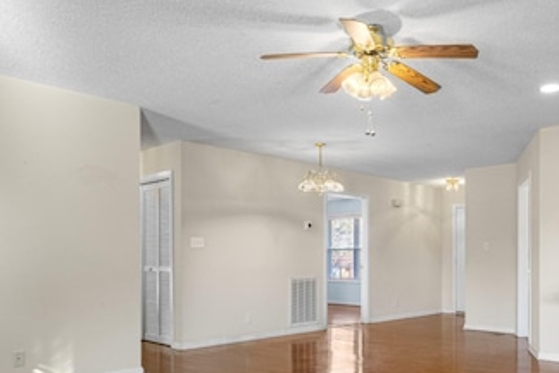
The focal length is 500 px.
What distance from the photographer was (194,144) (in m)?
6.57

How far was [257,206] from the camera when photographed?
715cm

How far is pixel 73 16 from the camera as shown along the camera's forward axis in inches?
132

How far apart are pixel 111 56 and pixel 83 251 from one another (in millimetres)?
1792

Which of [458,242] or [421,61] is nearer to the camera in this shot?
[421,61]

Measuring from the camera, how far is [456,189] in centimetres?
936

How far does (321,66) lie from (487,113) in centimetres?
200

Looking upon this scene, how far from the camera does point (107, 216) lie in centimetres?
490

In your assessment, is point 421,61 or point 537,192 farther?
point 537,192

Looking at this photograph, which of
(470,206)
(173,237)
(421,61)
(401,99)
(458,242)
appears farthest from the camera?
(458,242)

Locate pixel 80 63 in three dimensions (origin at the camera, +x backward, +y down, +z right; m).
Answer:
(-4.12, -0.88, -1.43)

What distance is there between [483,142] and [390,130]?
1.33 metres

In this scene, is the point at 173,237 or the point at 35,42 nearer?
the point at 35,42

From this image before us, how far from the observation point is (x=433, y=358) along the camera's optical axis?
205 inches

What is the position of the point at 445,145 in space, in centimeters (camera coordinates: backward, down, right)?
(-621, -51, 214)

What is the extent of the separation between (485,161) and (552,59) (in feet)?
12.4

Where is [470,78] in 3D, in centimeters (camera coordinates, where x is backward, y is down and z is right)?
(-395, -86, 154)

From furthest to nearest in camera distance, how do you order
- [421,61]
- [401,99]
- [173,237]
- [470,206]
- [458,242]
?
[458,242] → [470,206] → [173,237] → [401,99] → [421,61]

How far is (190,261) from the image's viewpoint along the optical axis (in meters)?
6.34

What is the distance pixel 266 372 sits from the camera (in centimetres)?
484

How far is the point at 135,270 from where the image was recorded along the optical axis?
4993 mm

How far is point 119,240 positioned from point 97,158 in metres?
0.78

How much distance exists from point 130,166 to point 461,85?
316cm
